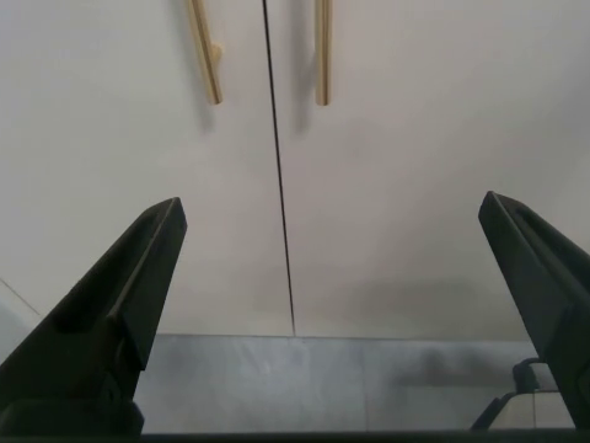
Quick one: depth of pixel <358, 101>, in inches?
11.8 in.
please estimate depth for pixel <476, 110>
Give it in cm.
30.1 cm.
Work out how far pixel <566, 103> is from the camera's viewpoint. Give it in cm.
29.3 cm.
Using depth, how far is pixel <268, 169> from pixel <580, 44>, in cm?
24.9 cm.
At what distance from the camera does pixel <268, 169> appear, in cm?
36.1 cm.
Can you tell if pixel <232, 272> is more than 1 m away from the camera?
No.
